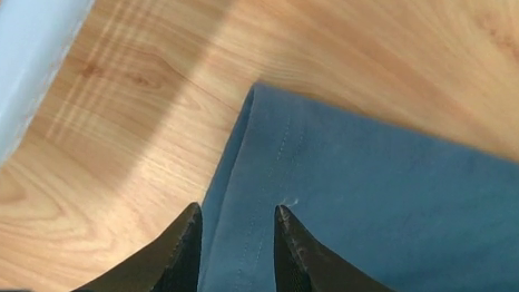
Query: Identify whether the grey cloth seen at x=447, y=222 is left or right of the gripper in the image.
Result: Right.
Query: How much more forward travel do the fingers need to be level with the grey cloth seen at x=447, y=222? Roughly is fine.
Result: 2 centimeters.
